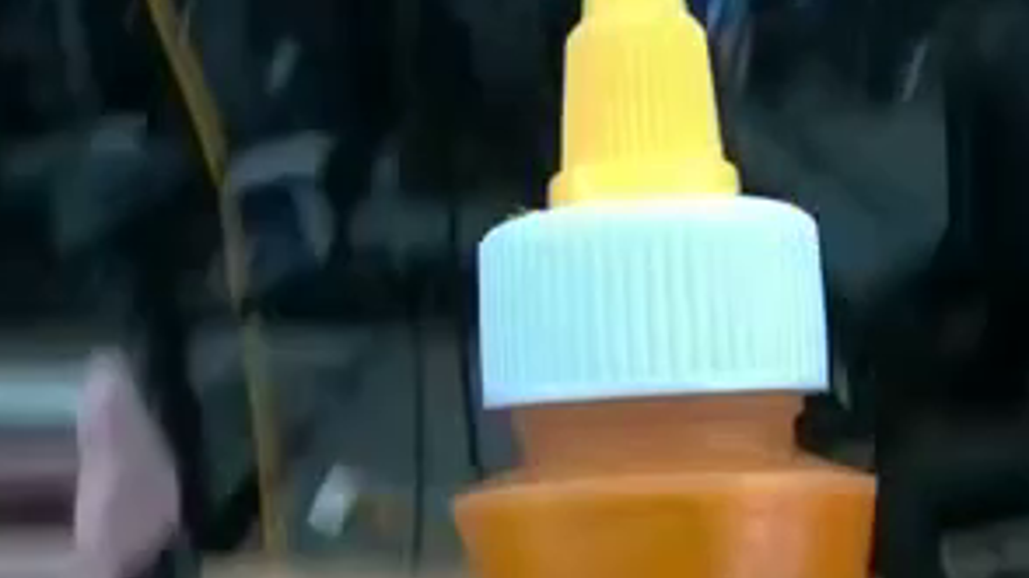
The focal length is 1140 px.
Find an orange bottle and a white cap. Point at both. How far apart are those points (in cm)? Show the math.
Orange bottle: pixel (666, 541), depth ≈ 7.3 cm
White cap: pixel (652, 296), depth ≈ 7.5 cm
Difference across the image ≈ 1.6 cm
Depth difference = 7.5 − 7.3 = 0.2 cm
Total distance = √(difference across the image² + depth difference²) = √(1.6² + 0.2²) = 1.6 cm
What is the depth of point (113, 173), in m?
1.95
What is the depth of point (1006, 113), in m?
0.34
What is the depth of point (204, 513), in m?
2.30
